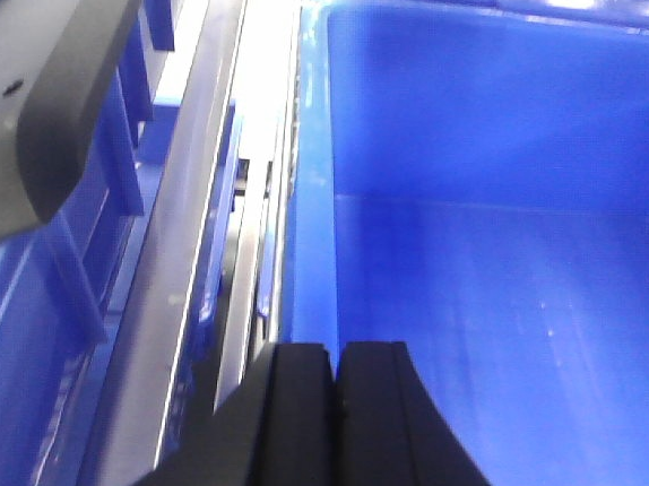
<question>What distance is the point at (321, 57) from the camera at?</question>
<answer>29.7 centimeters</answer>
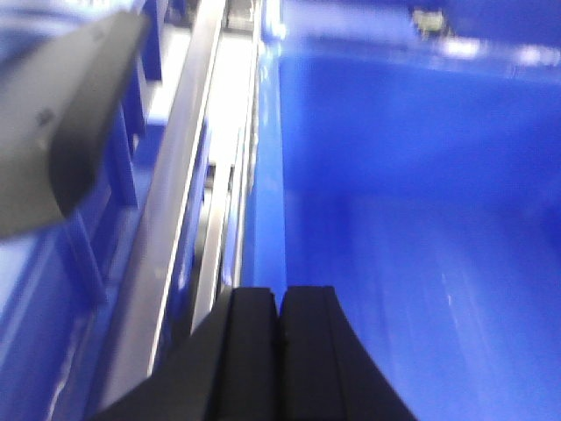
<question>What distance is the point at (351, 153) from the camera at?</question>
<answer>40.9 centimeters</answer>
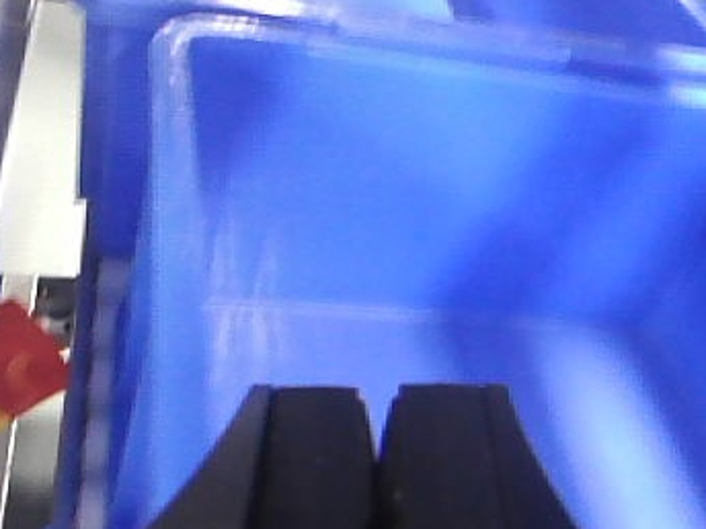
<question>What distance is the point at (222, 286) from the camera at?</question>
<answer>53.4 centimeters</answer>
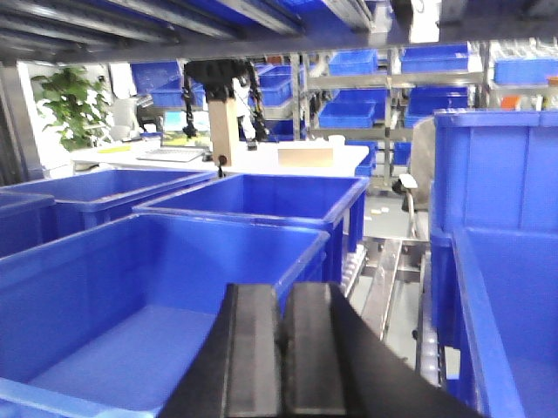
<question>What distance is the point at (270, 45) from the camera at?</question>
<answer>91.7 centimeters</answer>
